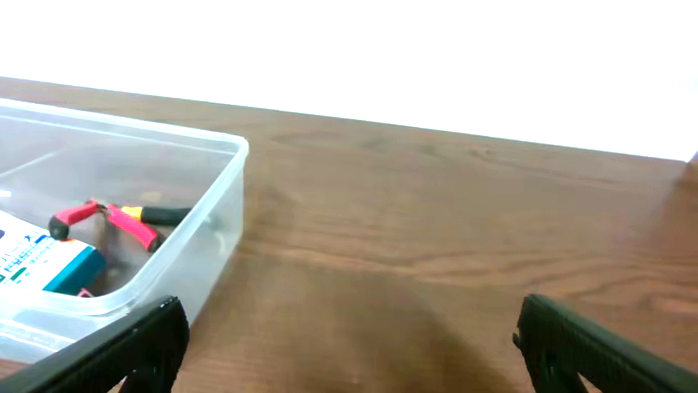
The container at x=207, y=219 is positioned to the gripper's left.
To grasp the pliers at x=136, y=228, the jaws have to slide left.
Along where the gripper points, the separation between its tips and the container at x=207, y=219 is 0.147 meters.
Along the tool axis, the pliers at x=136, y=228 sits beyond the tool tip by 0.202 meters.
